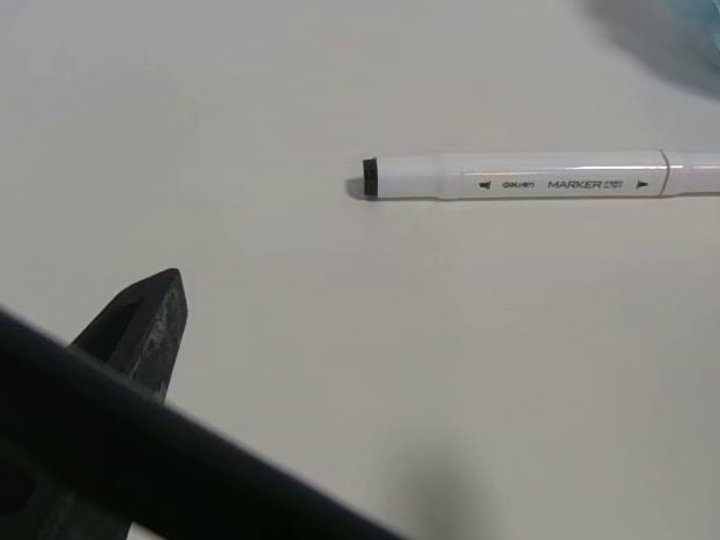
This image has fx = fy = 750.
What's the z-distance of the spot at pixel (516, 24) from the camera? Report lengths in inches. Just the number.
15.8
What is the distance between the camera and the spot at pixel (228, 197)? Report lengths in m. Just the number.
0.286
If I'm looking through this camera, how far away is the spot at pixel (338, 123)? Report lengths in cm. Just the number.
32.6
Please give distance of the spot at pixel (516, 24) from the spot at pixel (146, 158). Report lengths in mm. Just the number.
213
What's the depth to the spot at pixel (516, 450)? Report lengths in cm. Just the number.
20.2
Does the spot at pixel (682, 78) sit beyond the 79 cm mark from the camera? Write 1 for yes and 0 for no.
0
